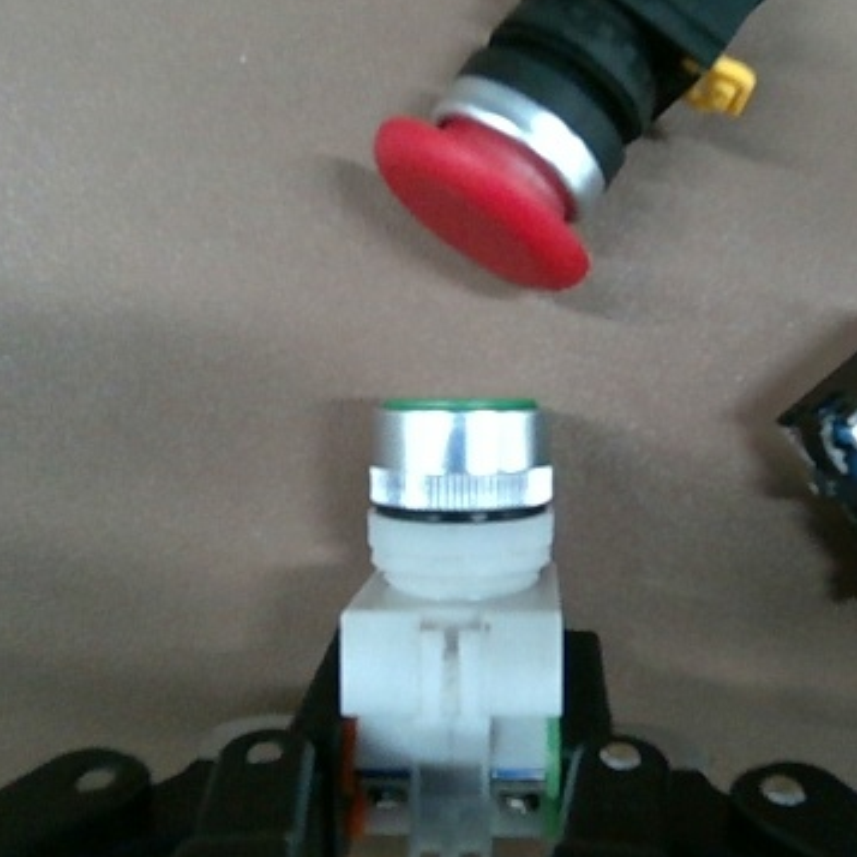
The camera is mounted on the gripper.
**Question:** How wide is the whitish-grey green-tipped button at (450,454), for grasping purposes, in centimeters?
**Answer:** I'd put it at 1.5 centimeters.

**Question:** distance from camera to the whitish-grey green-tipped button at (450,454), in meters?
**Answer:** The depth is 0.129 meters.

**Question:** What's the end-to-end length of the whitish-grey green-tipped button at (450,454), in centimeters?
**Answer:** My estimate is 2.5 centimeters.

